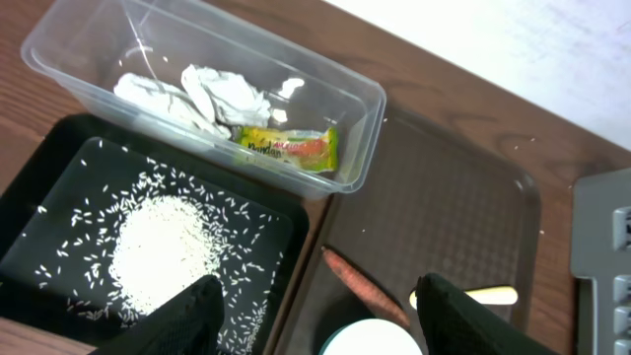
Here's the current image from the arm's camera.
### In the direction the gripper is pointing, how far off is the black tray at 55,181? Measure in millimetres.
219

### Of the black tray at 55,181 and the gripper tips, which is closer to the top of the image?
the black tray at 55,181

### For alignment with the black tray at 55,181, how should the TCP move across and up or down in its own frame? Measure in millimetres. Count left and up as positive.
(270, -75)

